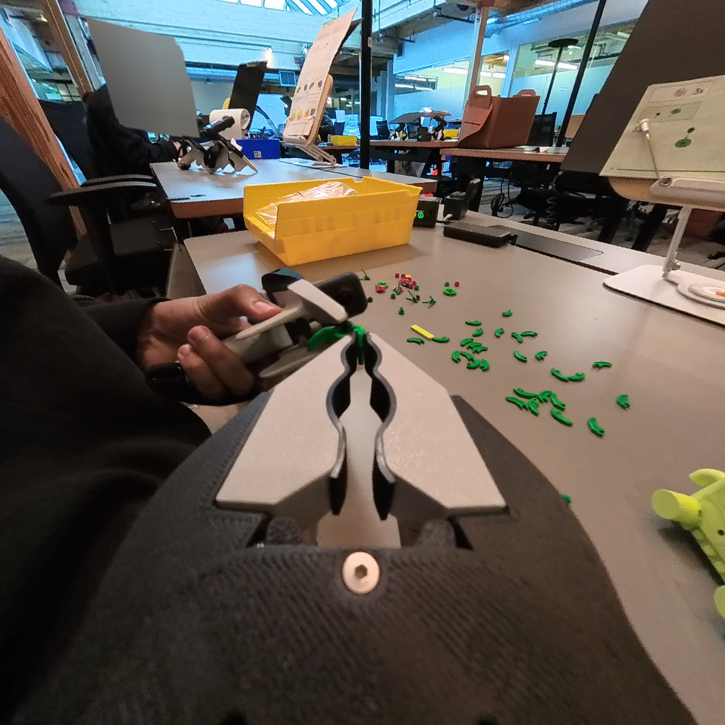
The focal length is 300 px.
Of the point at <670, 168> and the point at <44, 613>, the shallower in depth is the point at <44, 613>.
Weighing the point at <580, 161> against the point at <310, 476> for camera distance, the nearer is the point at <310, 476>.
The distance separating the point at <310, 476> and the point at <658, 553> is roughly 8.7 inches.
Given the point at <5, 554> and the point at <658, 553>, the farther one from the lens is the point at <658, 553>.
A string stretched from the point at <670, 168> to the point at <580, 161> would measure 4.1 inches.
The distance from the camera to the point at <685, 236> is 116.5 inches.
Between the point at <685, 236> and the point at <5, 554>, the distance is 178.3 inches.
